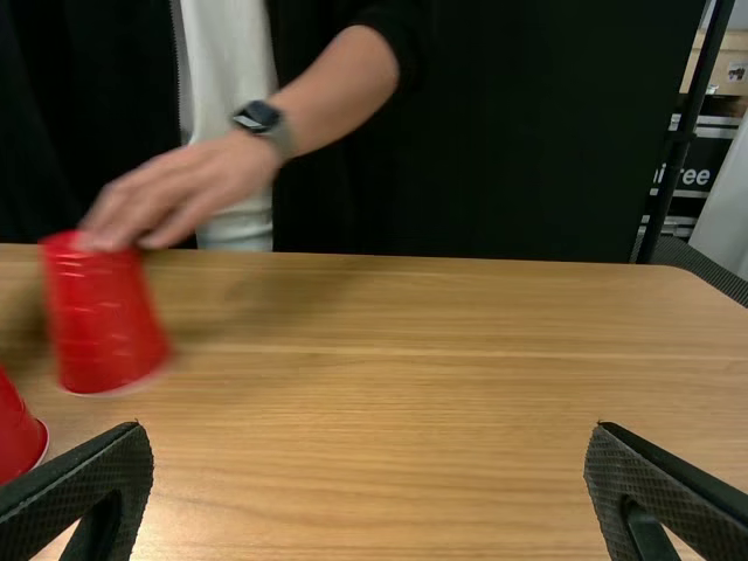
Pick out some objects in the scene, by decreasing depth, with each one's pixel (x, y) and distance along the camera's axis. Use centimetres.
black metal pole: [683, 138], 101.7 cm
smartwatch: [260, 118], 42.2 cm

